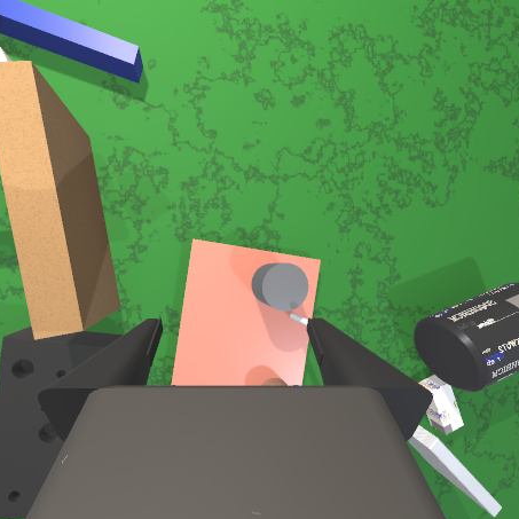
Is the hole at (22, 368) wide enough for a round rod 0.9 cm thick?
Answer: yes
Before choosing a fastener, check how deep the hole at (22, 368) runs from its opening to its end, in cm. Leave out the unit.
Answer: 1.2
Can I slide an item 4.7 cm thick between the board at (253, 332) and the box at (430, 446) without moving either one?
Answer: yes
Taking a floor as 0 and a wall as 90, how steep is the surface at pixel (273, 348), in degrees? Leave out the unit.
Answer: 0
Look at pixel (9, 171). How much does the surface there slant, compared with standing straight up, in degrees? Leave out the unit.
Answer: 90
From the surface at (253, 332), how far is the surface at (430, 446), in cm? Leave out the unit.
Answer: 17.7
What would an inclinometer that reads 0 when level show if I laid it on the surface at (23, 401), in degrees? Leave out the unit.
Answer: 0
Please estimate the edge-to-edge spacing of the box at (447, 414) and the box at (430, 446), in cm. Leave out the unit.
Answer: 1.9
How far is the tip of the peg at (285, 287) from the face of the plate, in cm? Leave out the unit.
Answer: 3.8
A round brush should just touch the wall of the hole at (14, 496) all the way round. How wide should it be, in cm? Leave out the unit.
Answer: 0.9
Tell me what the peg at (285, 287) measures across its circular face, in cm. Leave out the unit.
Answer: 3.9
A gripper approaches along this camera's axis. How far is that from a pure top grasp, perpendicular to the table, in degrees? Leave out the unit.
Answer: 15
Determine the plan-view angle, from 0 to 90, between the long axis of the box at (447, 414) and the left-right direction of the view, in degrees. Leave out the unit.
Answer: 68
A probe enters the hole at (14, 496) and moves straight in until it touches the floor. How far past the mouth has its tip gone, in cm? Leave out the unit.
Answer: 0.8
